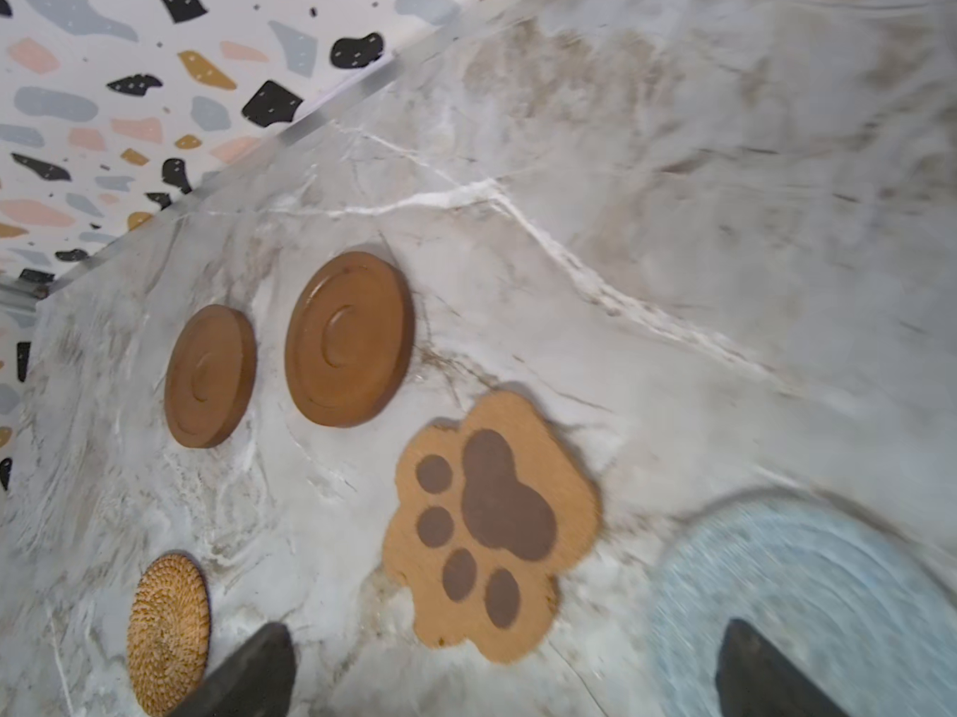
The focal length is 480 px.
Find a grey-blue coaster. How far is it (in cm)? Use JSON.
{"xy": [781, 563], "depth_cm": 17.7}
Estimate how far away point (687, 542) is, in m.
0.193
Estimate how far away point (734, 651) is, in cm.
8.9
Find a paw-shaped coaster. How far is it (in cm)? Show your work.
Pixel: (494, 525)
Opposite edges: (415, 437), (550, 624)
Size in the image = √((550 - 415)² + (624 - 437)²) = 231 px
Actual size ≈ 11.4 cm
Distance from the camera = focal length · actual size / size in the image = 480 · 11.4 / 231 = 23.7 cm
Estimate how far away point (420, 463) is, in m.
0.264
